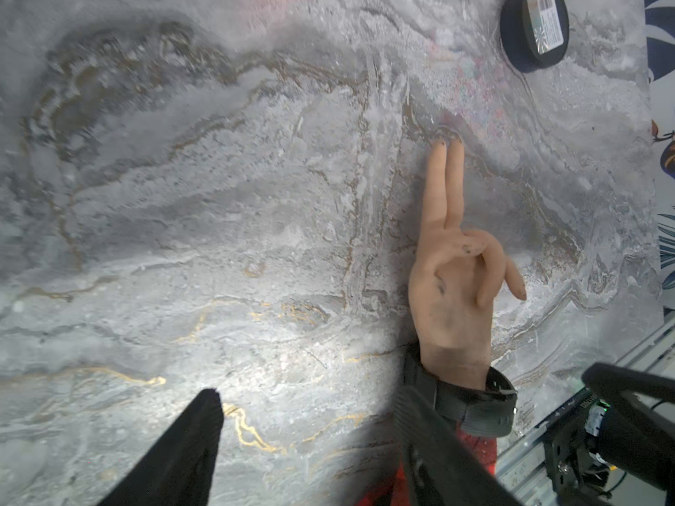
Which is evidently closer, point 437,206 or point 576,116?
point 437,206

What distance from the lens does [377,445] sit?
259 mm

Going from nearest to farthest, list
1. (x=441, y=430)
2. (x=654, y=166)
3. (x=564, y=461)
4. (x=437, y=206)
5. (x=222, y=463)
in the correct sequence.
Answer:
1. (x=441, y=430)
2. (x=222, y=463)
3. (x=437, y=206)
4. (x=564, y=461)
5. (x=654, y=166)

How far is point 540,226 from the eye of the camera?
1.173 feet

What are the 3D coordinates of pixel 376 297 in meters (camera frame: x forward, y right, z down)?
(0.250, 0.031, 0.033)

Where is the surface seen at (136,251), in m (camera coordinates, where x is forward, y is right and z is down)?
(0.163, -0.118, -0.001)

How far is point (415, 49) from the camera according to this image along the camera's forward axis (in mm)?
257

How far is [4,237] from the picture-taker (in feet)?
0.438

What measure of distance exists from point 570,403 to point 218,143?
0.488m

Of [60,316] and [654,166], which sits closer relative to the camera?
[60,316]

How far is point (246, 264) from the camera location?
0.195 m

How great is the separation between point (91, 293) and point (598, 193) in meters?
0.549

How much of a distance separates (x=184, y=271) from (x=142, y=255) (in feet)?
0.081

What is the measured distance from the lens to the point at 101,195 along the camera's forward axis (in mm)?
153

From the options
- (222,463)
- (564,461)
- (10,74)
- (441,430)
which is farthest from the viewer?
(564,461)

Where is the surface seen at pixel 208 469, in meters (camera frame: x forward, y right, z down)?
(0.087, -0.038, 0.060)

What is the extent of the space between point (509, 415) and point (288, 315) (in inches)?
6.58

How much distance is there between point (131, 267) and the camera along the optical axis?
0.162m

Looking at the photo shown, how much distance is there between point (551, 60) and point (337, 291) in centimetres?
31.5

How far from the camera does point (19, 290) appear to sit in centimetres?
13.8

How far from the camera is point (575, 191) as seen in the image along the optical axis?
15.36 inches

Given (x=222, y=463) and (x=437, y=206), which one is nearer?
(x=222, y=463)

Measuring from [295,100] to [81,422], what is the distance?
0.741 feet
